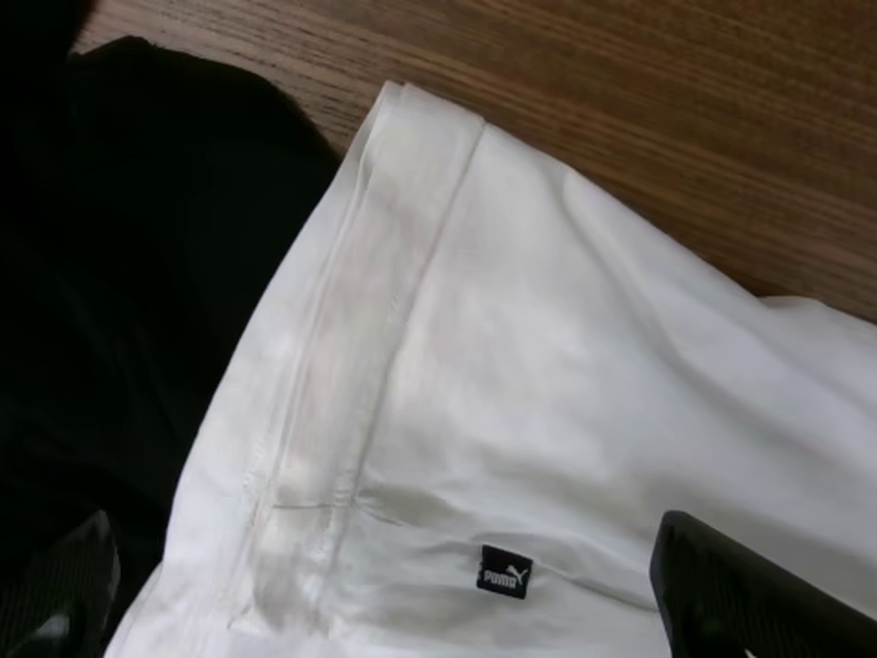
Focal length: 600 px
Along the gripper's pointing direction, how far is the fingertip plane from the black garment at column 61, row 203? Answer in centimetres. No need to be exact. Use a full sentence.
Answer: Along the tool axis, the black garment at column 61, row 203 sits beyond the tool tip by 9 centimetres.
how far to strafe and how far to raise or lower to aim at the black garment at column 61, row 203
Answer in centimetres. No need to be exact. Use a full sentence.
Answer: The in-plane displacement between the gripper axis and the black garment at column 61, row 203 amounts to 9 centimetres left and 3 centimetres up.
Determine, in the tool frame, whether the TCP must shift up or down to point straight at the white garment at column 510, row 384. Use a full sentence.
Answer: For pointing at the white garment at column 510, row 384, the required vertical shift in gripper coordinates is down.
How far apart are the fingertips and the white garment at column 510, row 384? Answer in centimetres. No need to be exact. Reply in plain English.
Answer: Straight-line range from the fingertips to the white garment at column 510, row 384: 10 centimetres.
